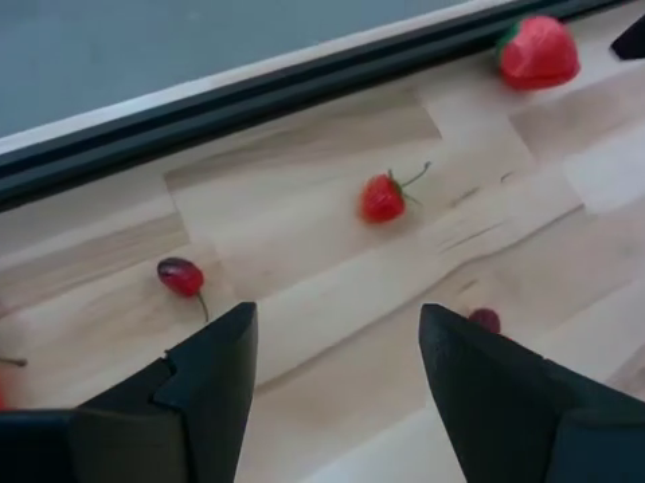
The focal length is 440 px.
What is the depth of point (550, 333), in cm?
25.4
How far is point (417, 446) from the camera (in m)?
0.223
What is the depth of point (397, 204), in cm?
24.5
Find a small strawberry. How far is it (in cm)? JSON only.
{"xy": [382, 196], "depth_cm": 24.4}
